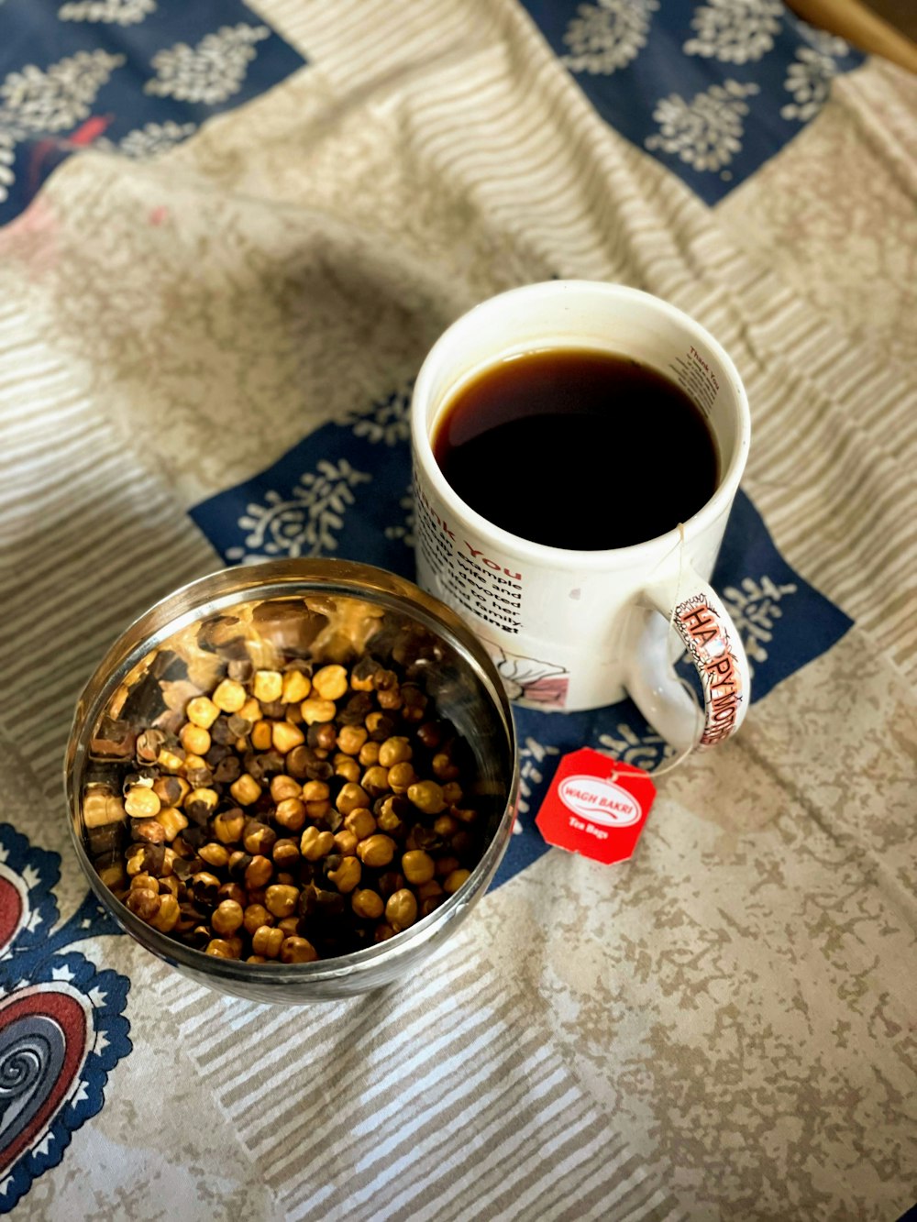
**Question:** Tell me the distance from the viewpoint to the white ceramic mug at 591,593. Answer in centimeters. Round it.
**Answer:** About 41 centimeters.

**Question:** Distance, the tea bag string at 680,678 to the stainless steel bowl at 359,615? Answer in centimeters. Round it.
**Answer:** About 9 centimeters.

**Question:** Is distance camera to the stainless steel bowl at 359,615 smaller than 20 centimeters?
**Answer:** No.

